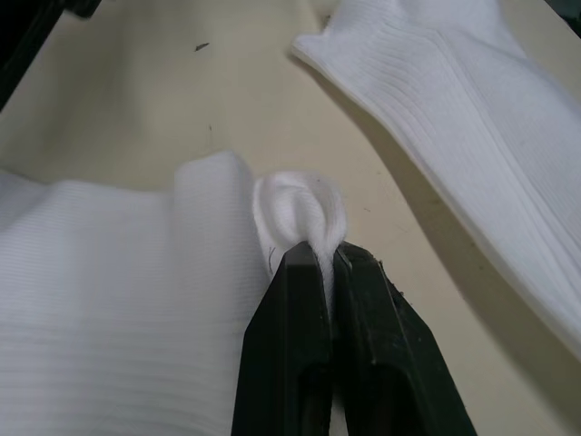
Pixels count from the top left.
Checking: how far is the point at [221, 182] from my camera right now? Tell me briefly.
It's about 10.9 cm away.

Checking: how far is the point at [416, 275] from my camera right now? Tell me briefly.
It's about 11.7 cm away.

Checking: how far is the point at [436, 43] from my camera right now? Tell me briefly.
It's about 14.6 cm away.

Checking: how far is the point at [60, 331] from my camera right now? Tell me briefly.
It's about 9.2 cm away.

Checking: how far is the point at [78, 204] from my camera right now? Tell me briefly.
It's about 11.4 cm away.

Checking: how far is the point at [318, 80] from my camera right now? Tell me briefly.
It's about 16.0 cm away.

